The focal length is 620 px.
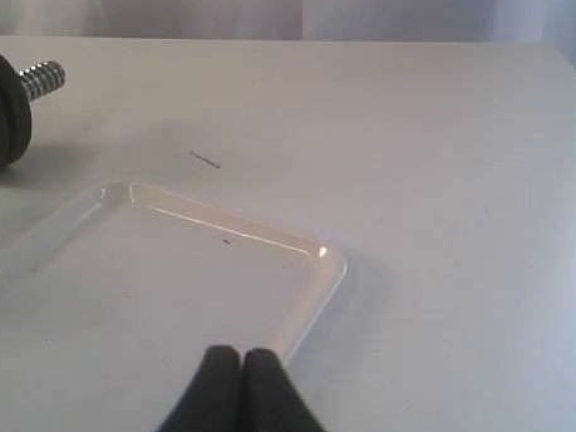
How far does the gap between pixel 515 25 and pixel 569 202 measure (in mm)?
338

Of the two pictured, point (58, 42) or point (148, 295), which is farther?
point (58, 42)

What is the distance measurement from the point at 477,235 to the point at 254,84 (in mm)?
305

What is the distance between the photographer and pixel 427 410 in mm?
306

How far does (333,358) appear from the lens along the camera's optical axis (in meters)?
0.33

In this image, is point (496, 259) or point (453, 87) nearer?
point (496, 259)

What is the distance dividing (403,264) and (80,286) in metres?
0.20

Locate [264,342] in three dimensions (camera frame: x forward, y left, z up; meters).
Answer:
(0.339, 0.013, -0.069)

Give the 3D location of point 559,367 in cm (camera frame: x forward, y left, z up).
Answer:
(32.9, -13.7, -7.7)

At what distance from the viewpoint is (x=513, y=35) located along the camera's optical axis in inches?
28.43

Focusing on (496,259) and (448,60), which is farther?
(448,60)

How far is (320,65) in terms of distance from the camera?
26.42 inches

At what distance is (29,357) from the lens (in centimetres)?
33.0

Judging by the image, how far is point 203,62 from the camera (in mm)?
688

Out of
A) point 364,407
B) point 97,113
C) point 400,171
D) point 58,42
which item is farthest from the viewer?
point 58,42

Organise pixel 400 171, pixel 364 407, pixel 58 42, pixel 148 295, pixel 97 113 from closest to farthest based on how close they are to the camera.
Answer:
pixel 364 407 → pixel 148 295 → pixel 400 171 → pixel 97 113 → pixel 58 42

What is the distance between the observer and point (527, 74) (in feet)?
2.09

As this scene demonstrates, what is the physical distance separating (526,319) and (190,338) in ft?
0.61

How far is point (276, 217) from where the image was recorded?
17.17 inches

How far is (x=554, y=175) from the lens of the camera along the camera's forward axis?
1.579 feet

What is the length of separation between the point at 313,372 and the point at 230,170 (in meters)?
0.21

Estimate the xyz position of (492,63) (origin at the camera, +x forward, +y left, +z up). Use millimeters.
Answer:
(664, -210, 158)

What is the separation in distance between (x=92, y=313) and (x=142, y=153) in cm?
19.5
